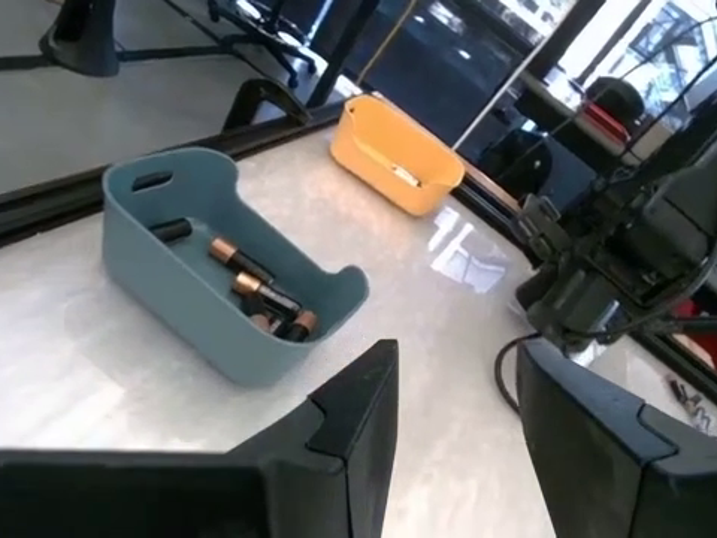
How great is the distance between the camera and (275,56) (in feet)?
9.187

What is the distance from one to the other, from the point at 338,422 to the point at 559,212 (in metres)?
0.530

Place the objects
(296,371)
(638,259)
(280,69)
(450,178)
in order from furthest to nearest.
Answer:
1. (280,69)
2. (450,178)
3. (638,259)
4. (296,371)

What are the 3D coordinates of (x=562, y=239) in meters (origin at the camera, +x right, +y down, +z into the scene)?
(0.221, -0.031, 0.506)

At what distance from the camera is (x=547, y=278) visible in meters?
0.474

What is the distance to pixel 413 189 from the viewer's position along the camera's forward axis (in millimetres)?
533

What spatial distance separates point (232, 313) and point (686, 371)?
2.127ft

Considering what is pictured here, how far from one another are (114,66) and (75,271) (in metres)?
1.973

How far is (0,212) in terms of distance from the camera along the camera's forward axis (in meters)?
0.282

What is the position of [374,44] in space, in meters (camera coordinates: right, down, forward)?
(0.075, -1.016, 2.194)

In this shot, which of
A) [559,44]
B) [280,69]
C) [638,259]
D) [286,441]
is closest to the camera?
[286,441]

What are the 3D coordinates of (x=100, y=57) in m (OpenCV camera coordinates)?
(-0.949, -0.783, 1.879)

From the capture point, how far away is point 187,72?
224.5 centimetres

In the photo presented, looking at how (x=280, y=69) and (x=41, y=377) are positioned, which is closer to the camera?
(x=41, y=377)

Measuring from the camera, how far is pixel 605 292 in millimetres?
378

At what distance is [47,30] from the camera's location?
1.928 meters

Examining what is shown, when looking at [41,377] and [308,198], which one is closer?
[41,377]

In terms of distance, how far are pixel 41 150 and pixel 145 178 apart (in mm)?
1466

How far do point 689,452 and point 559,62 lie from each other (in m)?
1.046

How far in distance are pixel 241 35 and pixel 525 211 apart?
2.687 m

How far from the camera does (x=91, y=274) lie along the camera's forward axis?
29.6 cm

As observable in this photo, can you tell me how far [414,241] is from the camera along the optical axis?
518mm

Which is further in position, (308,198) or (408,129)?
(408,129)
